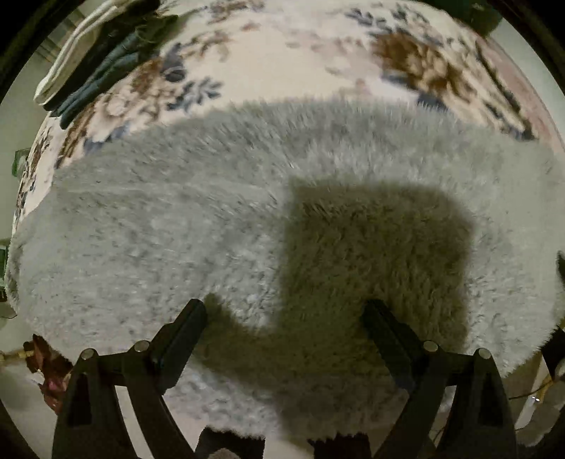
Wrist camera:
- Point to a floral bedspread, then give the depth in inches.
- (311, 53), 4.8 in
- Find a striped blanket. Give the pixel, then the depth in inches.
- striped blanket not visible
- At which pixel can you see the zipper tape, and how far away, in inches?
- no zipper tape in this image
